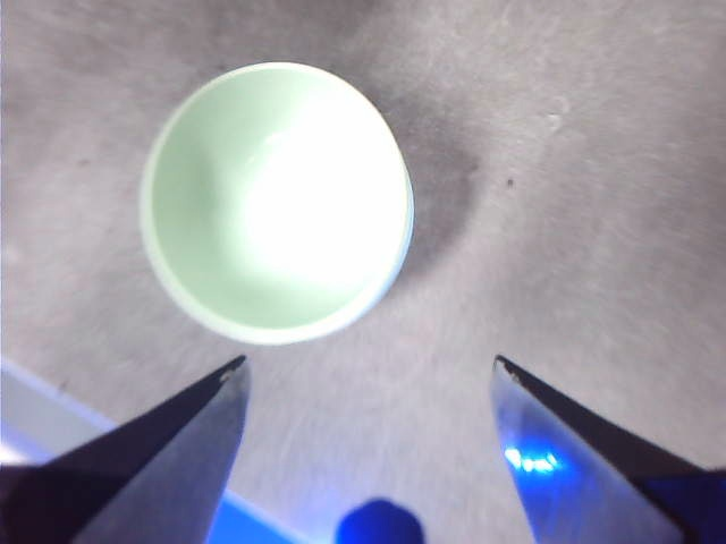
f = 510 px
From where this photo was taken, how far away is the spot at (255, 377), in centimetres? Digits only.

33.7

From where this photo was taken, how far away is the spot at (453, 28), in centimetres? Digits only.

33.9

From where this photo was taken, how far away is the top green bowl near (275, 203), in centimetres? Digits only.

33.5

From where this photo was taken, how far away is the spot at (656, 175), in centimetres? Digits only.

30.5

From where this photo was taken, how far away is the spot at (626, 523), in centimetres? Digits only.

7.8

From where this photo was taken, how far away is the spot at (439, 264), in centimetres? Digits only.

32.4

